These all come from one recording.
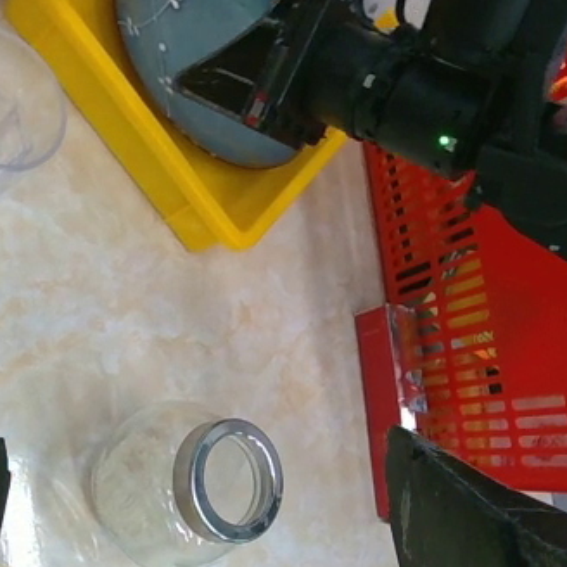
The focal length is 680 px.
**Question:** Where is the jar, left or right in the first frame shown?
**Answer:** left

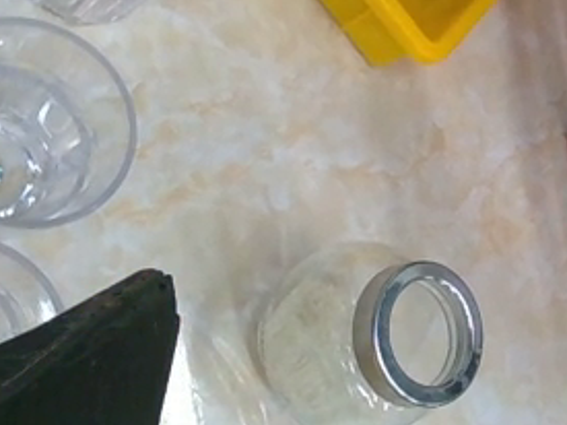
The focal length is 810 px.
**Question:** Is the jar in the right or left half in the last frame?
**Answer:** right

